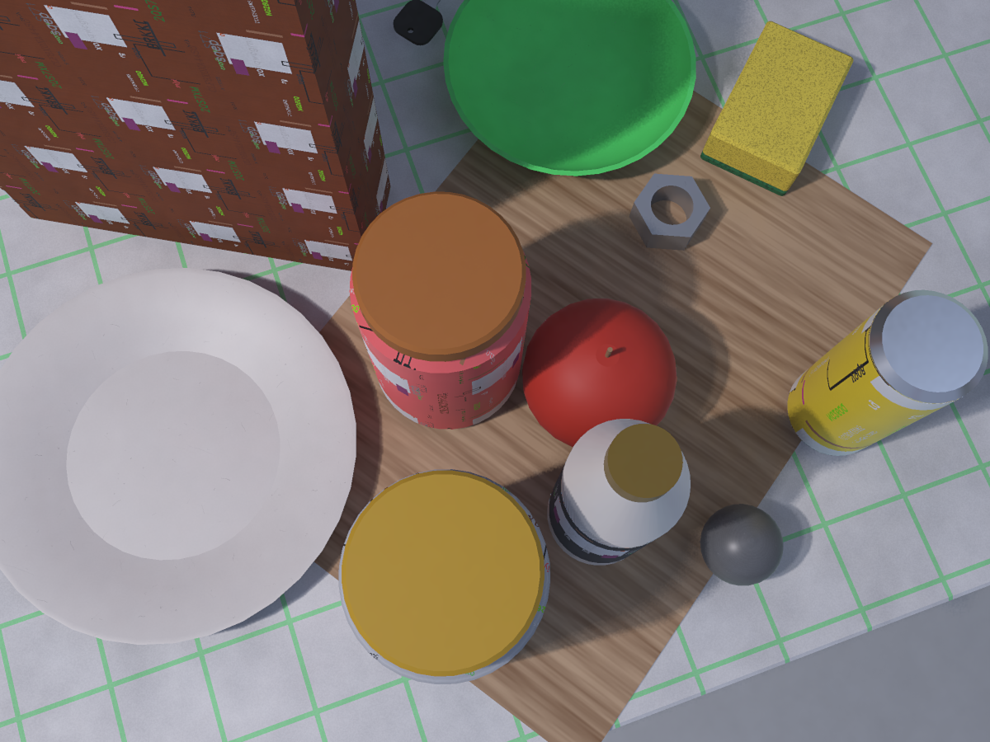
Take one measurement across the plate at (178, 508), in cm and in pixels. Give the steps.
Real size ≈ 20.4 cm
Endpoints: (178, 268), (178, 641)
Size in pixels = 641 - 268 = 373 px
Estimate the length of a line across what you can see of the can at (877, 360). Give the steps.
Real size ≈ 5.3 cm
Endpoints: (859, 325), (910, 423)
Size in pixels = sqrt((910 - 859)^2 + (423 - 325)^2) = 110 px
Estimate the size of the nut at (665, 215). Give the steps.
Real size ≈ 4.8 cm
Endpoints: (645, 245), (692, 177)
Size in pixels = sqrt((692 - 645)^2 + (245 - 177)^2) = 83 px
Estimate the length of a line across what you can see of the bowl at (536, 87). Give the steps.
Real size ≈ 14.5 cm
Endpoints: (447, 87), (693, 87)
Size in pixels = 693 - 447 = 246 px
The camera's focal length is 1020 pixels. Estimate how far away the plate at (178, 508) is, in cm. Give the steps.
Depth = focal length * real size / size in pixels = 1020 * 20.4 / 373 = 55.8 cm
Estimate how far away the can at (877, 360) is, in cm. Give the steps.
Depth = focal length * real size / size in pixels = 1020 * 5.3 / 110 = 49.1 cm
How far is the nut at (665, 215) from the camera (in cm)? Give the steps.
Depth = focal length * real size / size in pixels = 1020 * 4.8 / 83 = 59.0 cm
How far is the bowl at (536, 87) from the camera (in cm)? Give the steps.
Depth = focal length * real size / size in pixels = 1020 * 14.5 / 246 = 60.1 cm
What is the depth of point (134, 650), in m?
0.540
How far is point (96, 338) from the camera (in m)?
0.571
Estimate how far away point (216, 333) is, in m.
0.577
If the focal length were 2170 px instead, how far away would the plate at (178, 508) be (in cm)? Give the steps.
Depth = focal length * real size / size in pixels = 2170 * 20.4 / 373 = 118.7 cm
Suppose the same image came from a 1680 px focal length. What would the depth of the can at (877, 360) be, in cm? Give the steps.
Depth = focal length * real size / size in pixels = 1680 * 5.3 / 110 = 80.9 cm
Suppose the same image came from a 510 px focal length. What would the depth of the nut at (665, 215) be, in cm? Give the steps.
Depth = focal length * real size / size in pixels = 510 * 4.8 / 83 = 29.5 cm
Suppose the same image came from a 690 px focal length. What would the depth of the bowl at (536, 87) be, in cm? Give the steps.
Depth = focal length * real size / size in pixels = 690 * 14.5 / 246 = 40.7 cm
